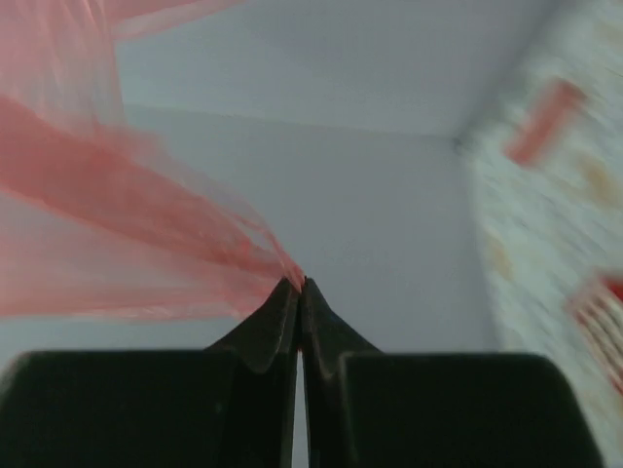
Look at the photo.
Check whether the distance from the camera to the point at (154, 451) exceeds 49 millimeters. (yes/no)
No

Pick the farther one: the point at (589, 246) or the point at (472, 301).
The point at (472, 301).

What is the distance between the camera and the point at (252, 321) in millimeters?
Roughly 95 millimeters from the viewpoint.

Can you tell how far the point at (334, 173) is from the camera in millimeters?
741 millimeters.

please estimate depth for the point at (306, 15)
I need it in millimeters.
Somewhere near 571 millimeters.

